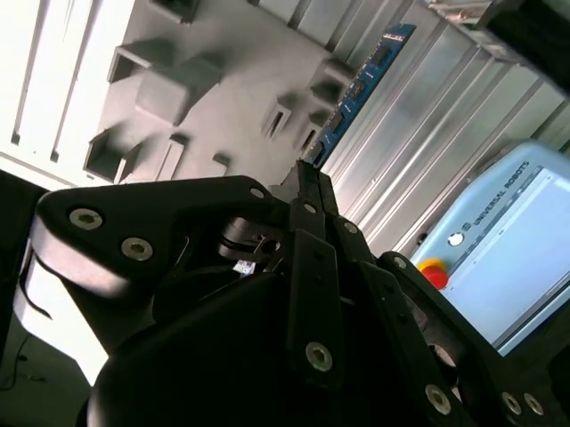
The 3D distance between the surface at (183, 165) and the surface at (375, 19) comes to 235 mm.
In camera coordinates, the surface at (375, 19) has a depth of 317 mm.
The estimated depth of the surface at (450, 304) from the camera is 114 mm.
